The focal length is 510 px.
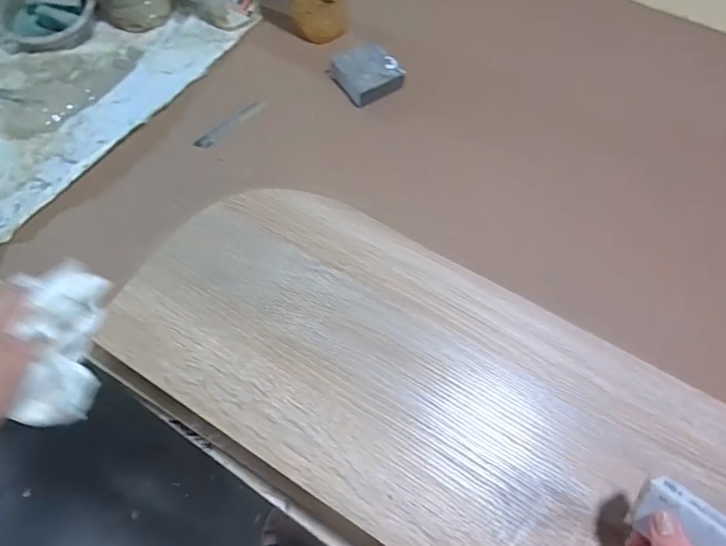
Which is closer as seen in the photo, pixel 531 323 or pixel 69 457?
pixel 531 323

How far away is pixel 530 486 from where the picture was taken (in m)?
0.39

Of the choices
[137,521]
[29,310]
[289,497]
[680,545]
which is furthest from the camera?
[137,521]

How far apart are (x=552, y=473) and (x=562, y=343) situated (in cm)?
10.8

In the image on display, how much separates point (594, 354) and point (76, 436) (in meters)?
1.28

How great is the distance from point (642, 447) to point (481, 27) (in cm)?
48.4

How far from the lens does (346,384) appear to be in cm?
42.9

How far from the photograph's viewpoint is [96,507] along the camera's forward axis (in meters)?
1.25

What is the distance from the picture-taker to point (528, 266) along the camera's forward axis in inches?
23.76

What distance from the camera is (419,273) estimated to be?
47.3 centimetres

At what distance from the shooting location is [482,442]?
0.41 m

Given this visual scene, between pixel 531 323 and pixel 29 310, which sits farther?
pixel 531 323

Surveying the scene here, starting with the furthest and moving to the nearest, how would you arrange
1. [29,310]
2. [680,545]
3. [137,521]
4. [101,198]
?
[137,521] → [101,198] → [29,310] → [680,545]

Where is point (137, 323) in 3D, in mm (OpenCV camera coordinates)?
(-202, 45, 450)

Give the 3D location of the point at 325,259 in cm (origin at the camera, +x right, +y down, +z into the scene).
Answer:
(-3.5, -1.3, 47.8)

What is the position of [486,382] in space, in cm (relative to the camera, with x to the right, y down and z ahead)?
(10.4, 9.2, 42.6)

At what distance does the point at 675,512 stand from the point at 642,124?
40.6 centimetres

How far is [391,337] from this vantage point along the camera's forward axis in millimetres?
447

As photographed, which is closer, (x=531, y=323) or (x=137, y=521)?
(x=531, y=323)

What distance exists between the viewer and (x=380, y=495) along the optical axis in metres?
0.39

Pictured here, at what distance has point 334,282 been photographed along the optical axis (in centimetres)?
46.8

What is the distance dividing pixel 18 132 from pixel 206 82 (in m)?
0.23

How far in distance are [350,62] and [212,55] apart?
18.5cm
